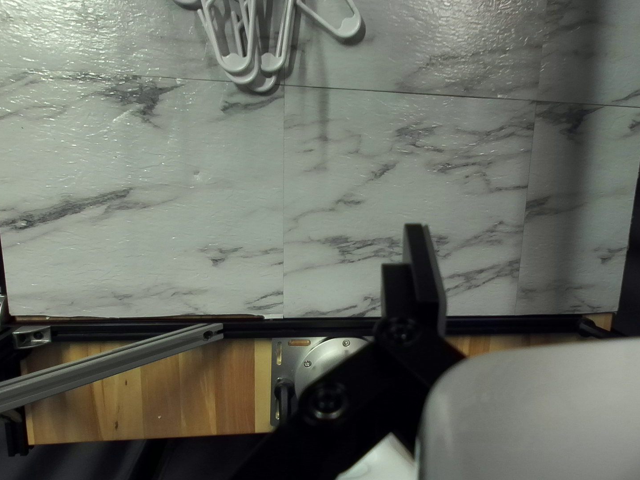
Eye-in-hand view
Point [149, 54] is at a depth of 53.2 cm.
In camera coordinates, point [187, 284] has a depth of 58.3 cm.
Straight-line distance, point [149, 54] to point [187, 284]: 26.1 cm.
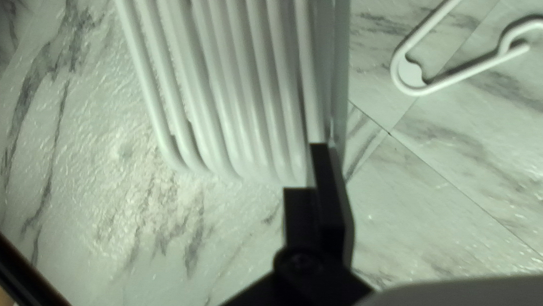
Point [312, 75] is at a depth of 16.0 cm.
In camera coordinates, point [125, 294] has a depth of 45.6 cm.
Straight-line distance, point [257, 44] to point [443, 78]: 23.4 cm.
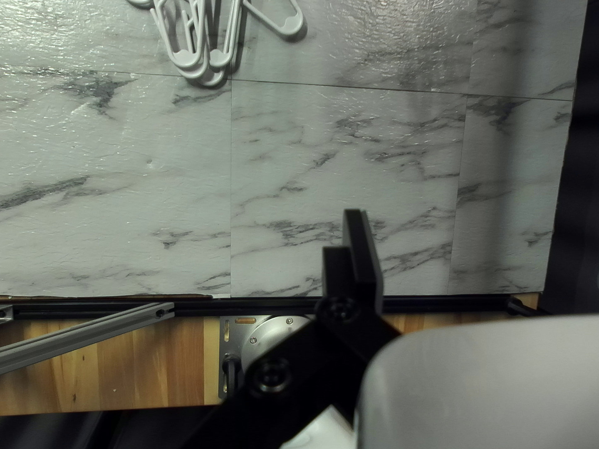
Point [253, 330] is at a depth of 60.0 cm.
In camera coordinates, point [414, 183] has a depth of 60.4 cm.
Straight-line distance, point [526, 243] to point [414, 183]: 20.1 cm.
